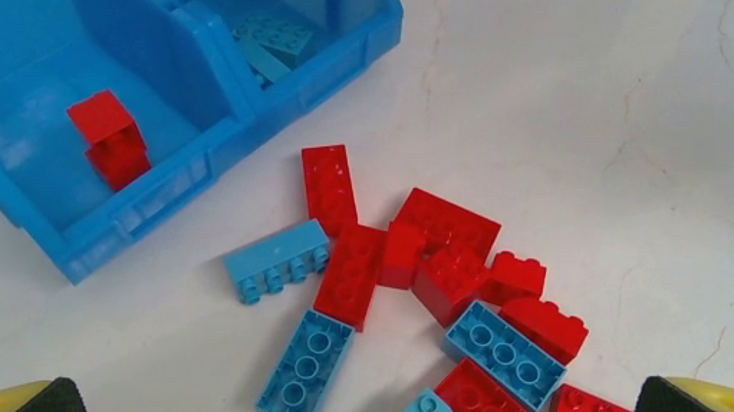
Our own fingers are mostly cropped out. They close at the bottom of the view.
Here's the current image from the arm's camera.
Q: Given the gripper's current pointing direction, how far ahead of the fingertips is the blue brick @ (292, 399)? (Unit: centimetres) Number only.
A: 16.1
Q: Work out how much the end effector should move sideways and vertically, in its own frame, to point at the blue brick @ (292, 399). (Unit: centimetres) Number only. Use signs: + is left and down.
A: (3.4, 16.2)
